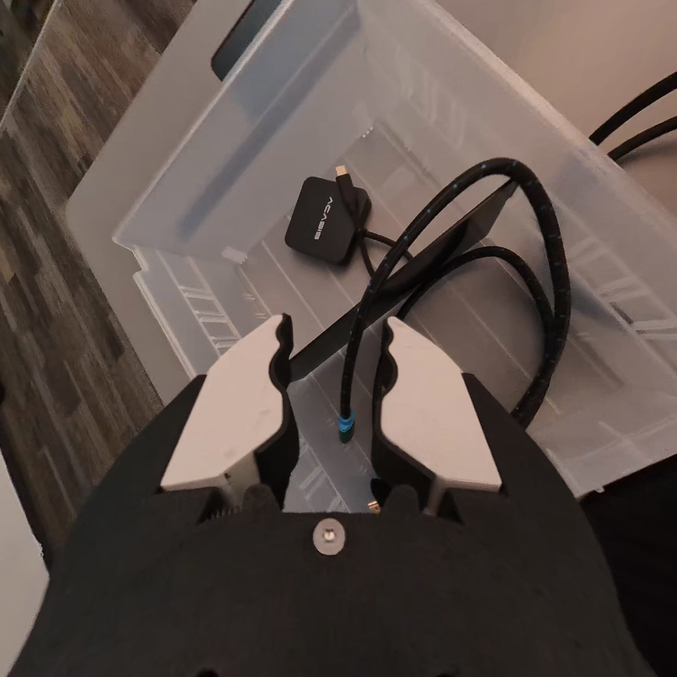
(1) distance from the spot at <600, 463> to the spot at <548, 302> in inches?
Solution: ~3.9 inches
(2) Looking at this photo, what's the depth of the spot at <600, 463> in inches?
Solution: ~6.0 inches
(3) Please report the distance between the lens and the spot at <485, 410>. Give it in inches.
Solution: ~3.1 inches
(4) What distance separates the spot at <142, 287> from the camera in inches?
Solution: ~7.3 inches
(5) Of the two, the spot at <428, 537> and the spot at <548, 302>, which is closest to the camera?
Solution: The spot at <428, 537>
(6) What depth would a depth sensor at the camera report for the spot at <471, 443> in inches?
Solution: ~2.8 inches
